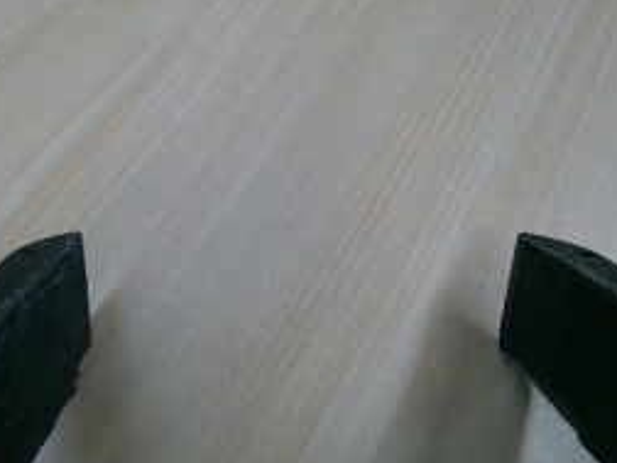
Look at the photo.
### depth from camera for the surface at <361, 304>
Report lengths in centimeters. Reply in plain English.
The estimated depth of the surface at <361, 304> from the camera is 10.8 centimeters.

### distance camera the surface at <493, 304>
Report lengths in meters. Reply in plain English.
Relative to the camera, the surface at <493, 304> sits at a depth of 0.111 meters.

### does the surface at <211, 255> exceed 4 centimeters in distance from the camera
yep

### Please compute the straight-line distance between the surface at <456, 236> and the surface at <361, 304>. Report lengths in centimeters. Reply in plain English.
The real-world distance between the surface at <456, 236> and the surface at <361, 304> is approximately 2.7 centimeters.

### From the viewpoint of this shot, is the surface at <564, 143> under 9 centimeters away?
nope

